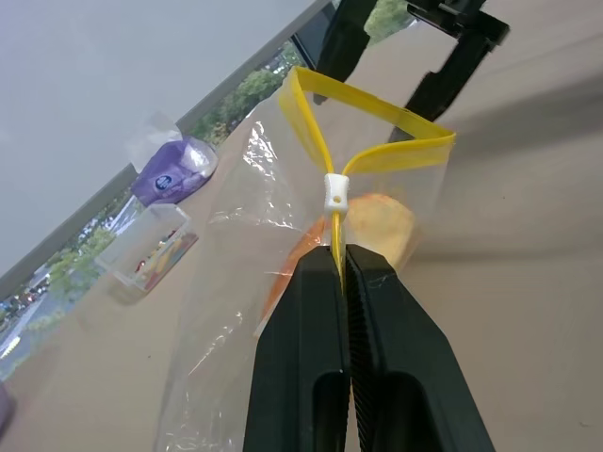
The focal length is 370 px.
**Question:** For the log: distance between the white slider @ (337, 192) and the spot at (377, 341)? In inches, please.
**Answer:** ~2.0 in

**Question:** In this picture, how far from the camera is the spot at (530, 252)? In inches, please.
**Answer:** ~6.2 in

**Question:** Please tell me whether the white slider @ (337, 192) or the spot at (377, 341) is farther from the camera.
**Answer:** the white slider @ (337, 192)

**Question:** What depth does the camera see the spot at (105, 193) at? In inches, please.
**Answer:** ~25.3 in

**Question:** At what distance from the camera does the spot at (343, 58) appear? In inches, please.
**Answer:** ~7.4 in

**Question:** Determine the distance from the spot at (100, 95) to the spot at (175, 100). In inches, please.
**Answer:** ~5.2 in

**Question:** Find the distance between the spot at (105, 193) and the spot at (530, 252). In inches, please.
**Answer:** ~25.9 in

